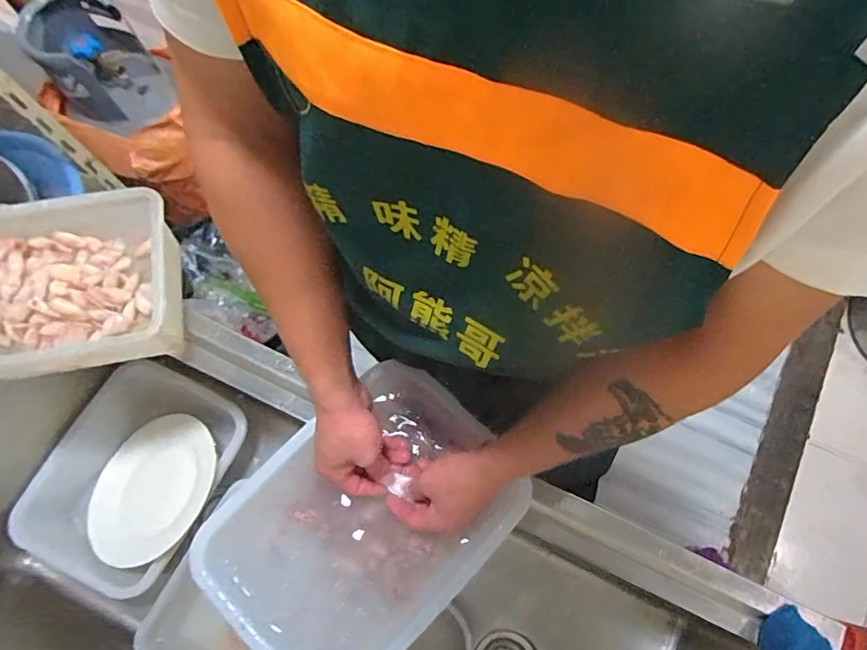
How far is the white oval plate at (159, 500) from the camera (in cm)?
81.3
